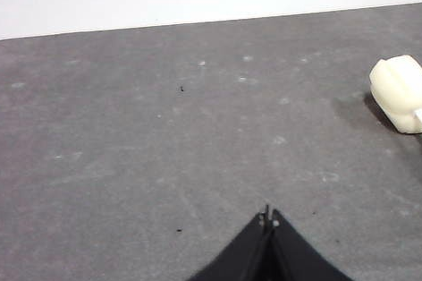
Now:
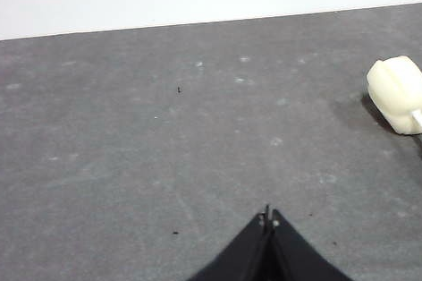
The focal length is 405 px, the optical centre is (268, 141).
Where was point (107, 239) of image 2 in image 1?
[112, 236]
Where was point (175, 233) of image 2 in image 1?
[179, 230]
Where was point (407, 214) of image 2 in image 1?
[409, 212]
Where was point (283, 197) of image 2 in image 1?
[286, 195]
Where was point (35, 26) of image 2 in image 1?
[39, 25]
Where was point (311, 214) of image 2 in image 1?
[314, 212]
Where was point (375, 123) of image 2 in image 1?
[378, 122]
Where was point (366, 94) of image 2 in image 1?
[368, 93]
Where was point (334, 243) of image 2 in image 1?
[337, 241]
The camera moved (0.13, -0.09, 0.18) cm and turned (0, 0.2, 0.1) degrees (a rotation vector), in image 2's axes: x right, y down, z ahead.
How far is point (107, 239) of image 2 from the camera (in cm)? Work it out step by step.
Same point in image 1: (112, 236)
Lens distortion: small
With the camera's turn undone = (112, 236) rotated by (0, -0.2, -0.1) degrees = (111, 236)
Shift in x = 111 - 107 = 4 px, too small to triangulate
Depth by eye ≈ 28.7 cm
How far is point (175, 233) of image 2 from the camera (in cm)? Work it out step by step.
Same point in image 1: (179, 230)
Lens distortion: small
With the camera's turn undone = (179, 230) rotated by (0, -0.2, -0.1) degrees = (178, 230)
Shift in x = 178 - 175 = 3 px, too small to triangulate
Depth by eye ≈ 29.0 cm
